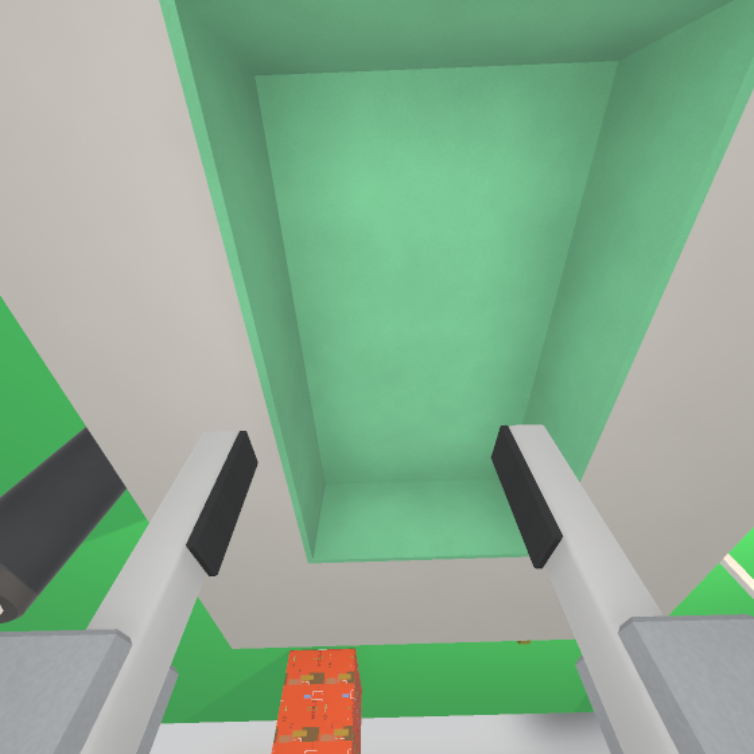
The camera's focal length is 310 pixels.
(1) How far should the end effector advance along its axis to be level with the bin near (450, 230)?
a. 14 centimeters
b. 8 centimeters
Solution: b. 8 centimeters
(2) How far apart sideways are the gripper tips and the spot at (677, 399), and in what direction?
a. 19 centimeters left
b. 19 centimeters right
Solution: b. 19 centimeters right
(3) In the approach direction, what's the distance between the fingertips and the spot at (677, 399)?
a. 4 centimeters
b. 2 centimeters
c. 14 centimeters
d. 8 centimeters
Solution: d. 8 centimeters
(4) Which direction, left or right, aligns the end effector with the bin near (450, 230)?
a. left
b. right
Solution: b. right
